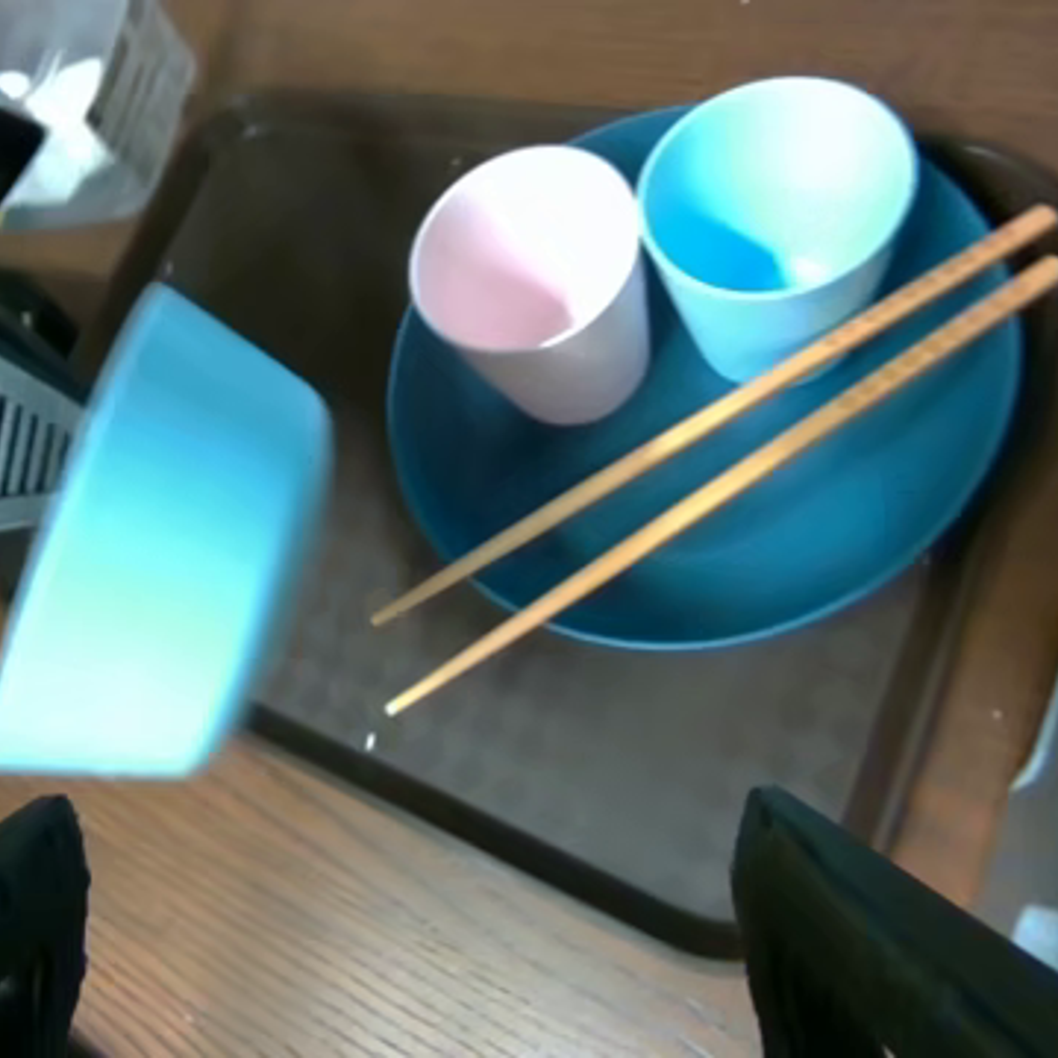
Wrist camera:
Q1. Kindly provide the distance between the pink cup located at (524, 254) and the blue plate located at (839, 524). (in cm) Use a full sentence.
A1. In the real scene, the pink cup located at (524, 254) and the blue plate located at (839, 524) are separated by 14.3 centimetres, point to point.

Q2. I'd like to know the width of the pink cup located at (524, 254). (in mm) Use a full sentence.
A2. The true width of the pink cup located at (524, 254) is 74 millimetres.

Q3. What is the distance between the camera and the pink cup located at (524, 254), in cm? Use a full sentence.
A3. The z-distance from the camera to the pink cup located at (524, 254) is 34.5 centimetres.

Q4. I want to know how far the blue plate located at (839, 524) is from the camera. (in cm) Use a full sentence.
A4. From the lens, the blue plate located at (839, 524) is about 31.6 centimetres away.

